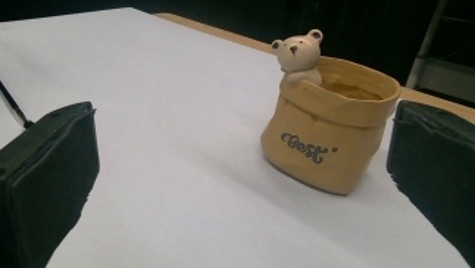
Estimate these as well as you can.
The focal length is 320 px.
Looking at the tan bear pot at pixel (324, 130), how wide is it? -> About 7.3 cm across.
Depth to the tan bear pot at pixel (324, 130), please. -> It's roughly 21.0 cm from the lens.
